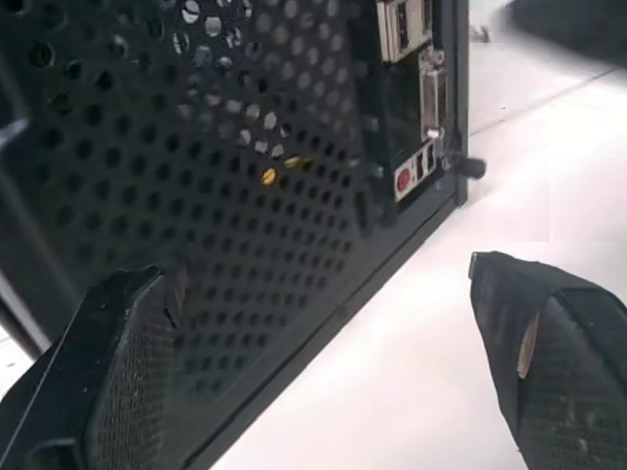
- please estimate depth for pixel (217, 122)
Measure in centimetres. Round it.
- Roughly 14 centimetres.
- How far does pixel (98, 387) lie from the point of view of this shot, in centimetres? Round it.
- Roughly 6 centimetres.
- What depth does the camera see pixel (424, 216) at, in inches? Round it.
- Roughly 10 inches.
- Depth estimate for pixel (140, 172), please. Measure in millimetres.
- Roughly 125 millimetres.
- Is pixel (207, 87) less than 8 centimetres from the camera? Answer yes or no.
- No.
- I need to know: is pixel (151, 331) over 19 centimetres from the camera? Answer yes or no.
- No.
